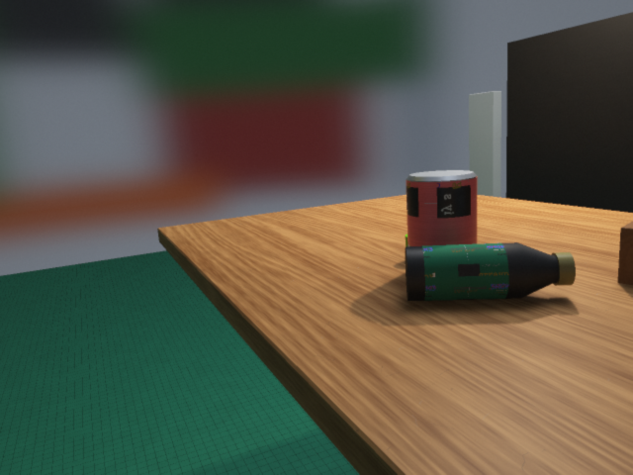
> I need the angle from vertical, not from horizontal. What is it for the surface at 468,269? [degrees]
21 deg
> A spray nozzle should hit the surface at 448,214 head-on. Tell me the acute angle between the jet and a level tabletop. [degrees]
0 deg
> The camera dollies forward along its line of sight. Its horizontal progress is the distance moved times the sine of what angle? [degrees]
78 deg
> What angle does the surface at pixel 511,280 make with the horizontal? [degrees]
86 deg
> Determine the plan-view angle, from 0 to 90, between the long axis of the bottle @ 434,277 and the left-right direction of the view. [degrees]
7 deg
